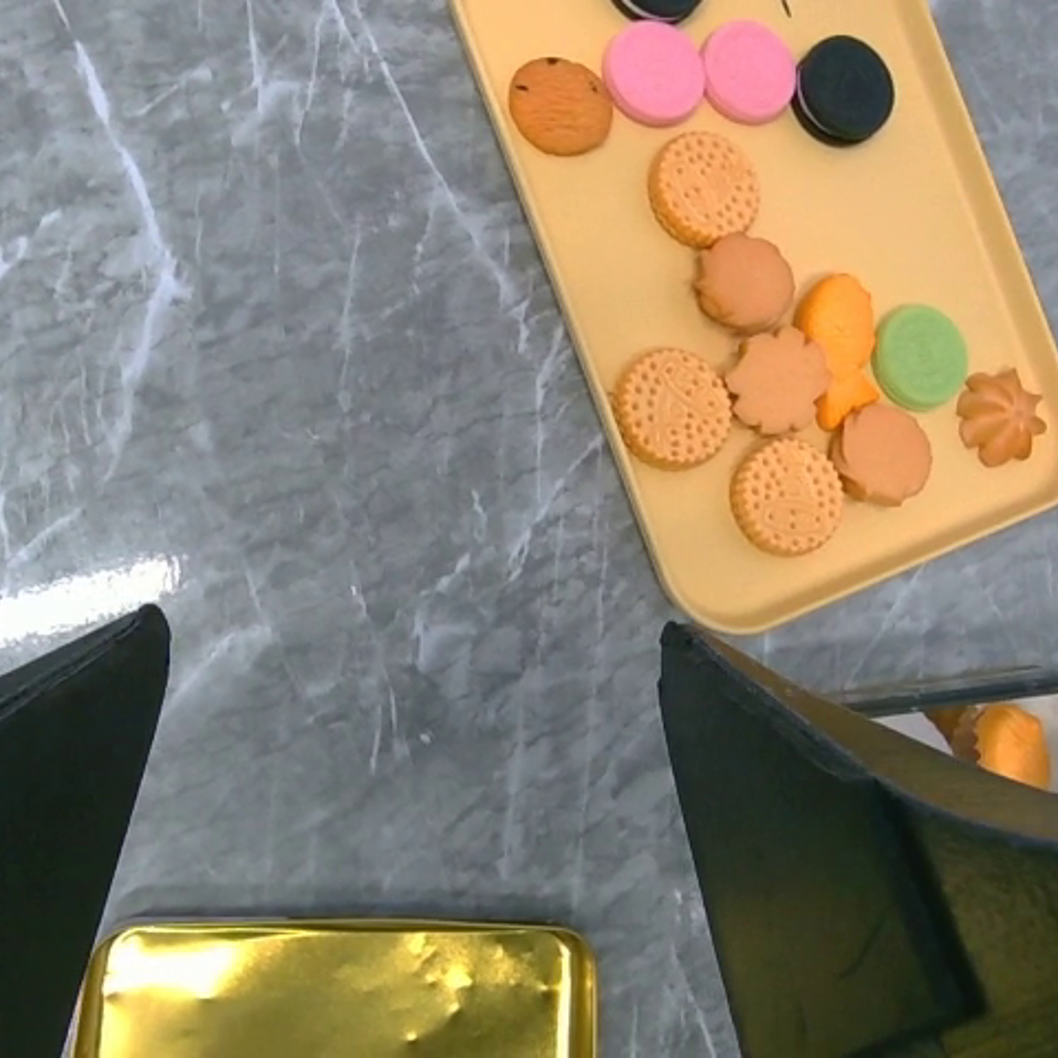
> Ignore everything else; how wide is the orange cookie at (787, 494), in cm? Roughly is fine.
5 cm, roughly.
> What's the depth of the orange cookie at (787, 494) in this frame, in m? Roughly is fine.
Estimated at 0.35 m.
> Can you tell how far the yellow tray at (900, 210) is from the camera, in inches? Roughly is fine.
I'd estimate 15 in.
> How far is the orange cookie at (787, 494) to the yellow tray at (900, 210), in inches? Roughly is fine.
Close to 6 in.
